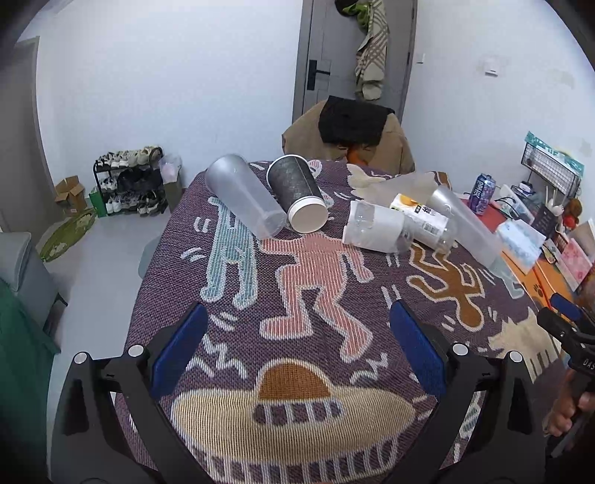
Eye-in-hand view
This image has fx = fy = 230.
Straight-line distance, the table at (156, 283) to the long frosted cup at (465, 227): 51.4cm.
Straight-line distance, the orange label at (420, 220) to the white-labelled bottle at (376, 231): 10.0cm.
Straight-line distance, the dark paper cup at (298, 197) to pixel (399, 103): 174.0cm.
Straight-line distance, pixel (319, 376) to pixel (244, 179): 29.5cm.
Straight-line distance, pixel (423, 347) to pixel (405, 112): 196.7cm.
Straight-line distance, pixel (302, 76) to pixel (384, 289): 158.0cm.
